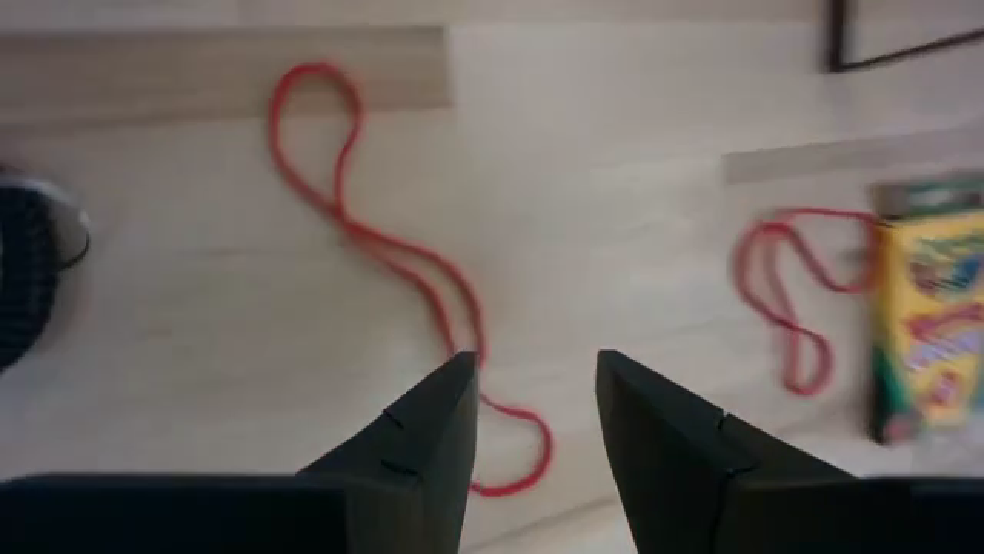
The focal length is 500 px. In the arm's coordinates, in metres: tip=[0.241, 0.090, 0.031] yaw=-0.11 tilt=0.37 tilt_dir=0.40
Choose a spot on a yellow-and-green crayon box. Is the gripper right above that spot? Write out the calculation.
Yellow-and-green crayon box: pixel (927, 322)
Going straight down, the gripper lands at: (477, 316)
Offset right in the picture ≈ 0.198 m
Offset up in the picture ≈ -0.017 m
Picture right, in the arm's axes = (cos(yaw), sin(yaw)) = (cos(-0.11), sin(-0.11)) = (0.994, -0.110)
Picture up, in the arm's axes = (-sin(yaw), cos(yaw)) = (0.110, 0.994)
Move = offset right × picture right + offset up × picture up = 0.198 × (0.994, -0.110) + (-0.017) × (0.110, 0.994) = (0.195, -0.039) m
New position = tip + move = (0.241, 0.090) + (0.195, -0.039) = (0.436, 0.051) m
Distance to move = √(0.195² + (-0.039)²) = 0.199 m
Lined up (within 0.02 m)? 0.199 ≥ 0.02, so no
